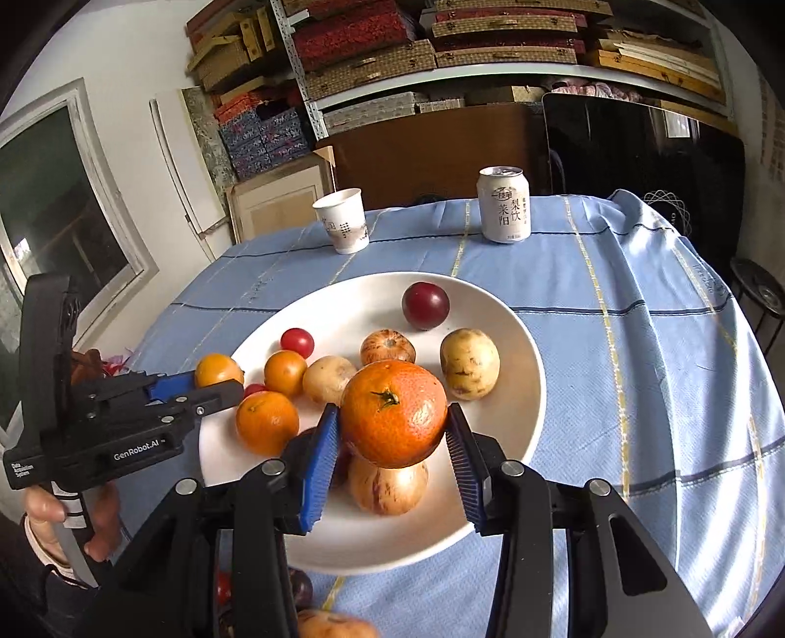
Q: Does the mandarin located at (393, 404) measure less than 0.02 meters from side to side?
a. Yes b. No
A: b. No
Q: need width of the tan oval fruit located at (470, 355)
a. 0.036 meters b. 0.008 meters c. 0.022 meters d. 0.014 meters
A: a. 0.036 meters
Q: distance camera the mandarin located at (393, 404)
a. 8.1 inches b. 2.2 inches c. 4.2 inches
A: c. 4.2 inches
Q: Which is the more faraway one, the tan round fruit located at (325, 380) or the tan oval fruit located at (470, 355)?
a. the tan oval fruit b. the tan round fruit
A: b. the tan round fruit
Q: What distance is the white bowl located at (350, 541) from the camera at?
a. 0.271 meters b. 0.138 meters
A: b. 0.138 meters
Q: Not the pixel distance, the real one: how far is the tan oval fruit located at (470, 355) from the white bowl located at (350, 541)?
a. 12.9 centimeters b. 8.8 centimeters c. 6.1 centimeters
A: a. 12.9 centimeters
